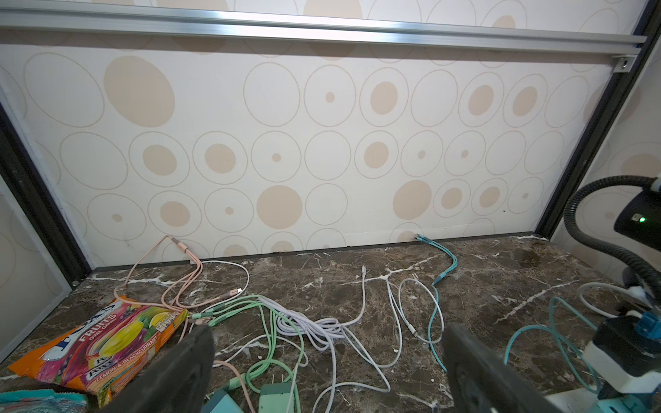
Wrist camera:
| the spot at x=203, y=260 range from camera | 54.7 cm. |
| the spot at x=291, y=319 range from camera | 38.8 cm. |
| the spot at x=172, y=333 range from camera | 36.9 cm. |
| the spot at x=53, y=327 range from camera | 37.4 cm. |
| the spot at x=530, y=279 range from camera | 49.4 cm. |
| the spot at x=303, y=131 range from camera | 47.8 cm. |
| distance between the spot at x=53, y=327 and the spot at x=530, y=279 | 88.9 cm. |
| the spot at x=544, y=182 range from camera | 63.0 cm. |
